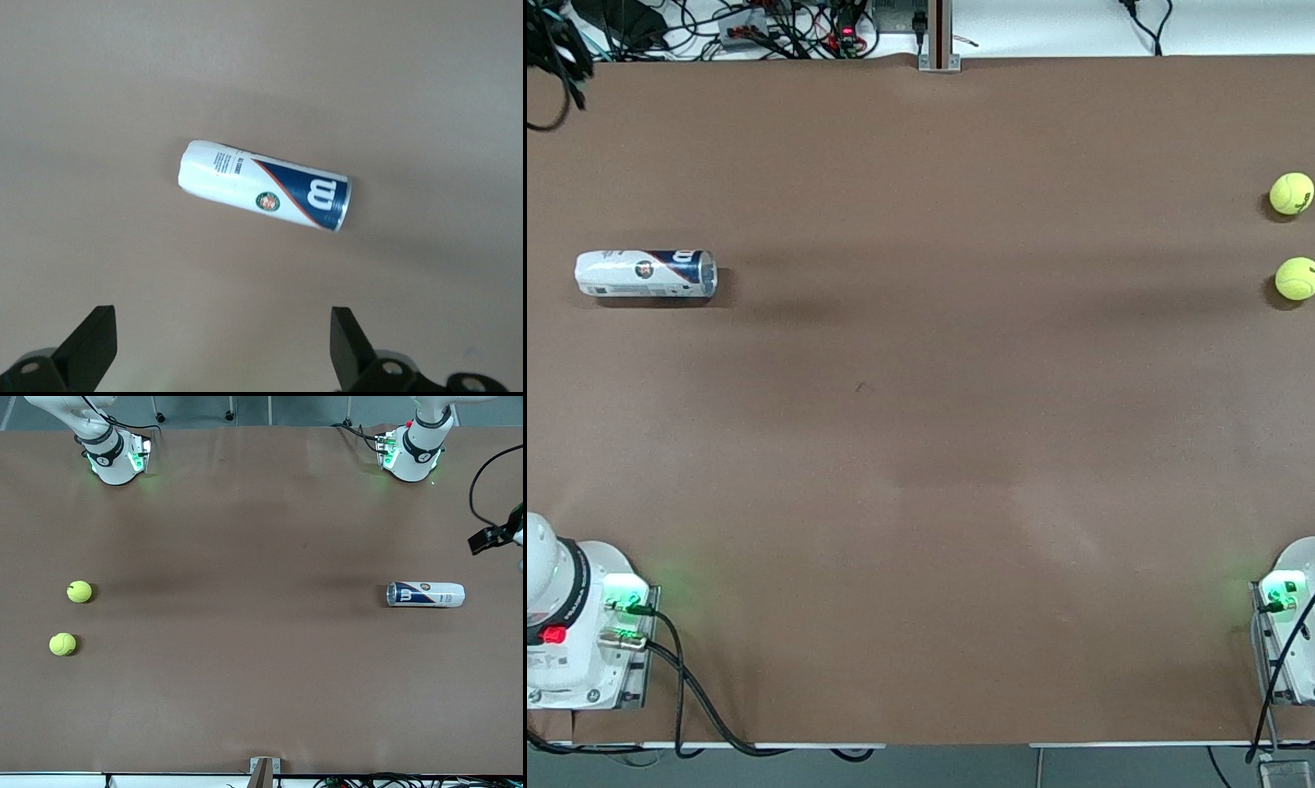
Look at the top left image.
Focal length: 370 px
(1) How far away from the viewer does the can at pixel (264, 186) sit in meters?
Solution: ~0.443 meters
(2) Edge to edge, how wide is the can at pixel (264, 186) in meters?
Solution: ~0.071 meters
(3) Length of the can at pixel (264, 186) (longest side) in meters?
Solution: ~0.209 meters
